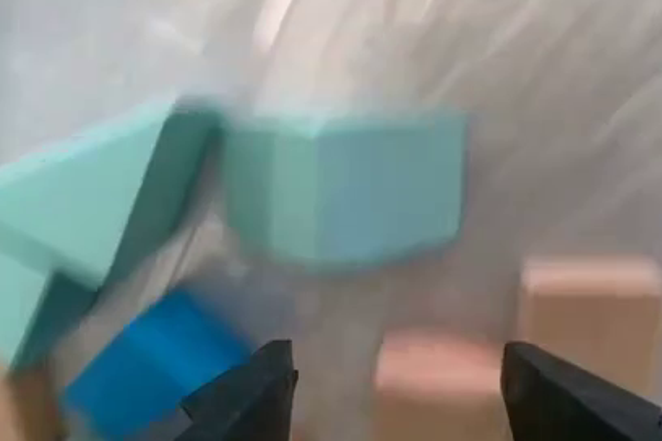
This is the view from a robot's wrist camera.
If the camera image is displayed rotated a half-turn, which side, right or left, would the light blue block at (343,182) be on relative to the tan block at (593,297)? right
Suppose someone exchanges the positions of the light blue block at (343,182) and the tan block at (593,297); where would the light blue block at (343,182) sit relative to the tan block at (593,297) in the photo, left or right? right
